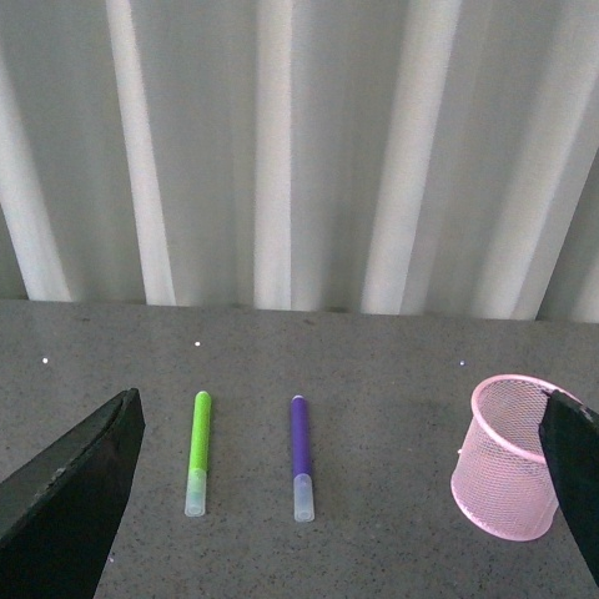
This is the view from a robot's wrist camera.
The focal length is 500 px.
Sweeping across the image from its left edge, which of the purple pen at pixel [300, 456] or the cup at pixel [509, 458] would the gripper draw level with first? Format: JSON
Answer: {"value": "the purple pen"}
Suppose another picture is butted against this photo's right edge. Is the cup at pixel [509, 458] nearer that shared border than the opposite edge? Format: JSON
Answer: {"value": "yes"}
